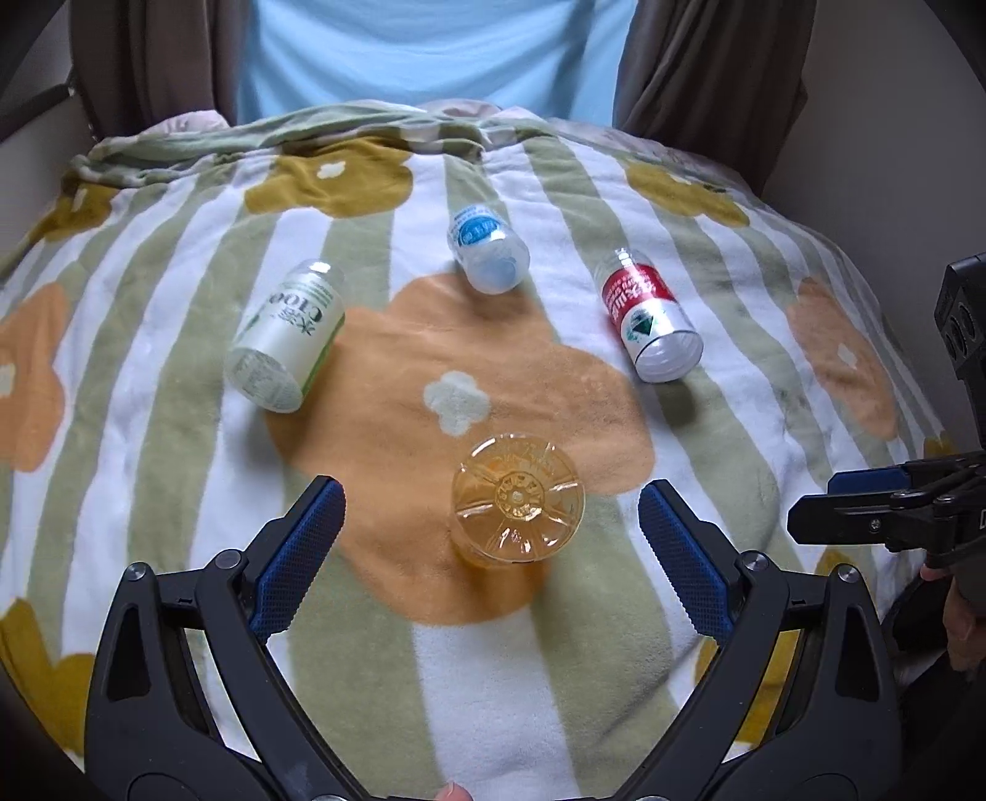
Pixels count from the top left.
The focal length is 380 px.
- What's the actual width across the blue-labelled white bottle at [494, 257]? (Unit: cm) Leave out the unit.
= 5.5
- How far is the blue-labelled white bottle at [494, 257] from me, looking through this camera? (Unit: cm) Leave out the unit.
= 31.7
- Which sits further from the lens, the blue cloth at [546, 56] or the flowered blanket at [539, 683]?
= blue cloth
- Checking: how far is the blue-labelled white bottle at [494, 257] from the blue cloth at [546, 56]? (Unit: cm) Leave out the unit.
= 93.7
